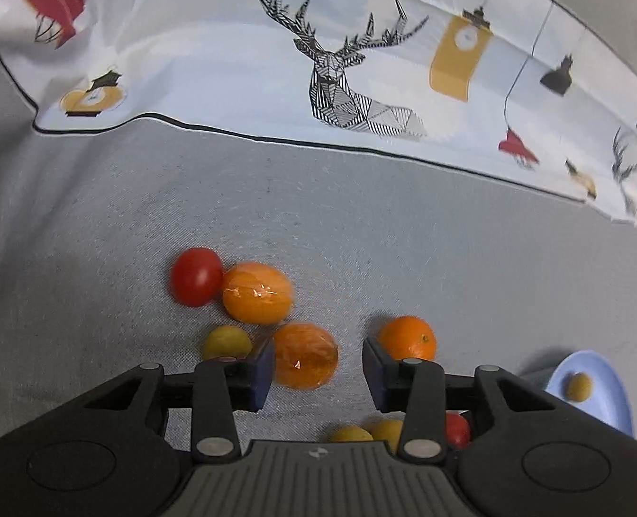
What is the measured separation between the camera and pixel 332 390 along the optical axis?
0.676ft

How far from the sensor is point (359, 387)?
0.21 meters

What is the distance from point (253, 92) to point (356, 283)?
0.642 feet

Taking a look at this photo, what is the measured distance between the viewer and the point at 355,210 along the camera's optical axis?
26.9cm

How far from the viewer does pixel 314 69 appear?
1.080ft

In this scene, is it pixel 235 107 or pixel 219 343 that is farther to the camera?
pixel 235 107

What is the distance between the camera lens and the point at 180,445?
0.15 metres

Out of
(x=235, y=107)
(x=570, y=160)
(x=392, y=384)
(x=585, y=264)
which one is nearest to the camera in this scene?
(x=392, y=384)

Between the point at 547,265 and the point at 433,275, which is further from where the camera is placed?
the point at 547,265

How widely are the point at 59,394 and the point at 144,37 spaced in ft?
1.10

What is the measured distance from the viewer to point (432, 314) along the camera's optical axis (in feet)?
0.83

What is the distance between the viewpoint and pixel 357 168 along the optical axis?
28.9 centimetres

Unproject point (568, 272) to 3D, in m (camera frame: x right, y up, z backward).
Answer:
(0.283, -0.016, -0.326)

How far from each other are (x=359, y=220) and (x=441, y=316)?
0.316 ft

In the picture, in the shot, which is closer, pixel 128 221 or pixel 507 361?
pixel 128 221

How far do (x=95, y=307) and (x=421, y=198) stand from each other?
264 millimetres

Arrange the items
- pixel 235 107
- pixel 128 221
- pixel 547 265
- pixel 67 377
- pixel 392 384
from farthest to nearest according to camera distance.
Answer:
pixel 547 265 → pixel 235 107 → pixel 128 221 → pixel 67 377 → pixel 392 384

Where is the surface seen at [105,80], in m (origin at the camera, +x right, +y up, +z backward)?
(-0.205, 0.171, -0.261)

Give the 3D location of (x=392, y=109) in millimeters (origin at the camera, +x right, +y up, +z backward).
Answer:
(77, 157, -343)

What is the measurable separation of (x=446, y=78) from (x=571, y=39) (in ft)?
0.69

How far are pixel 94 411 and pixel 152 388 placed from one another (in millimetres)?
18

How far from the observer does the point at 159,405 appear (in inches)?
3.08

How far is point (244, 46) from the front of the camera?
307mm
